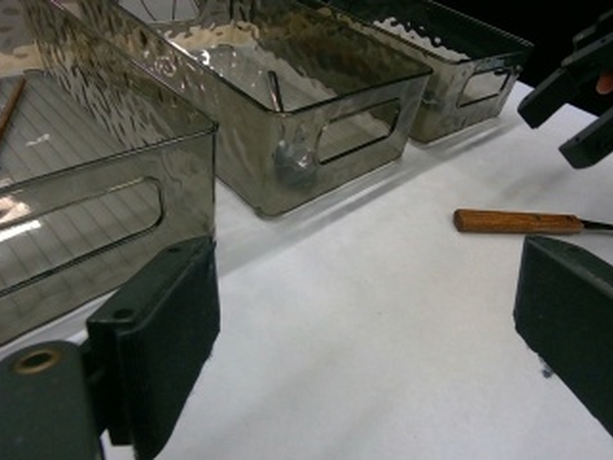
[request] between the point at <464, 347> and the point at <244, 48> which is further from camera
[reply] It would be the point at <244, 48>.
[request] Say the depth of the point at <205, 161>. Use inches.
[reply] 8.2 in.
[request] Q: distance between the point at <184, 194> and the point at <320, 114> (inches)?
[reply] ~3.5 in
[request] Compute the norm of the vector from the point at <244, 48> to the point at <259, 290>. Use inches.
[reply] About 13.4 in apart.
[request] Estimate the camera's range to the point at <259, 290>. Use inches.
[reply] 9.1 in.
